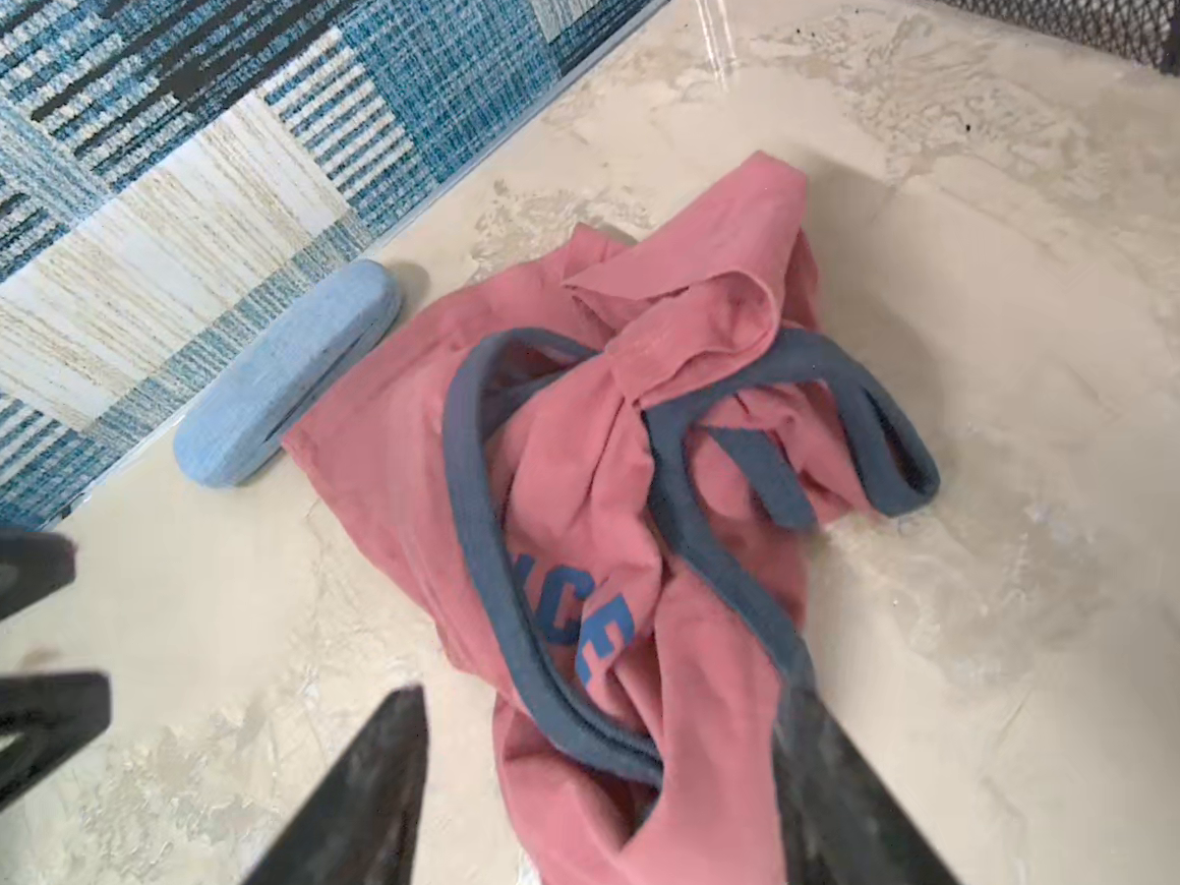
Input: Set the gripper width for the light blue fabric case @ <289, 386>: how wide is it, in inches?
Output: 2.1
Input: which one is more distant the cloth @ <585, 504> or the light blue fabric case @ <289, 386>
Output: light blue fabric case
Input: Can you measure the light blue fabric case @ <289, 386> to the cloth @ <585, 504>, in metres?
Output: 0.228
